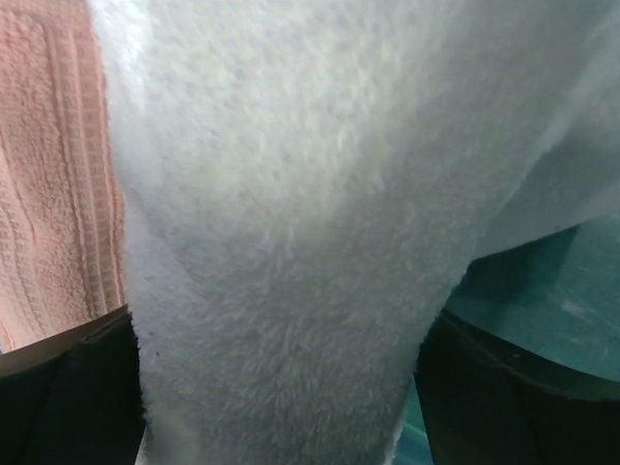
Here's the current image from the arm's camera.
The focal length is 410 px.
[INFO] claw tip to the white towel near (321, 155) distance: 8.7 cm
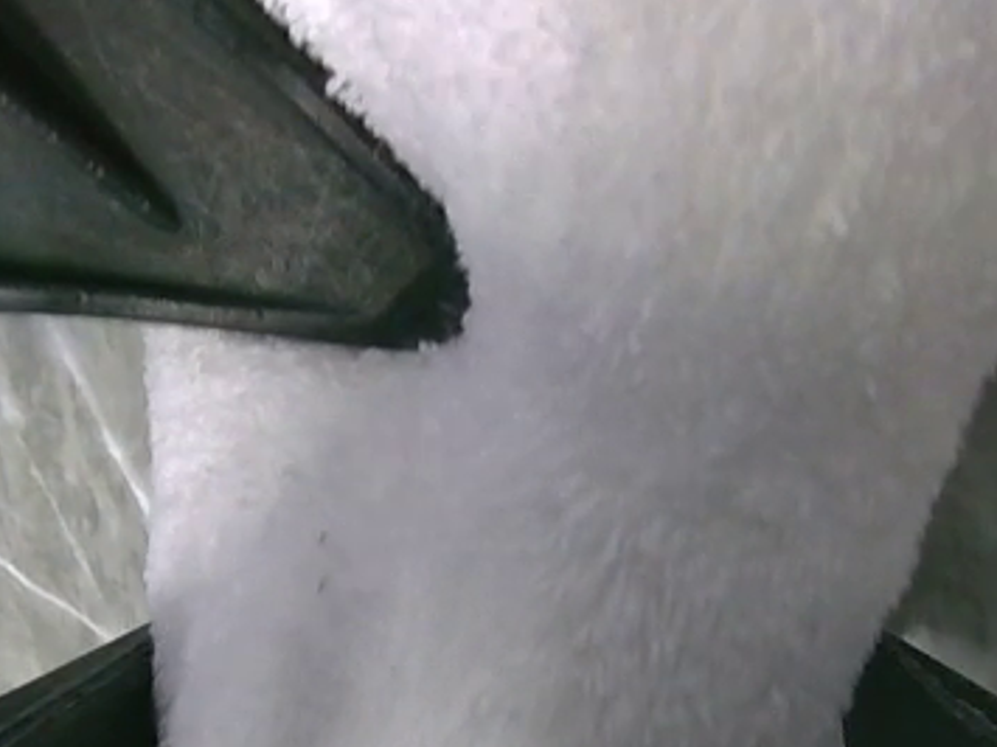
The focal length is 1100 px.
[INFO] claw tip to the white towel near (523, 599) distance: 4.1 cm
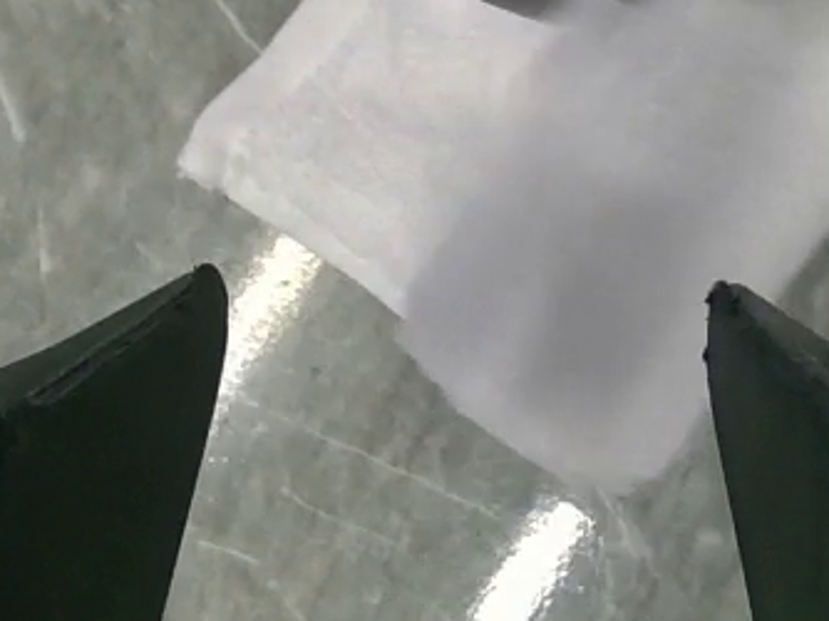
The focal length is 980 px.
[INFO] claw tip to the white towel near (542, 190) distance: 16.7 cm
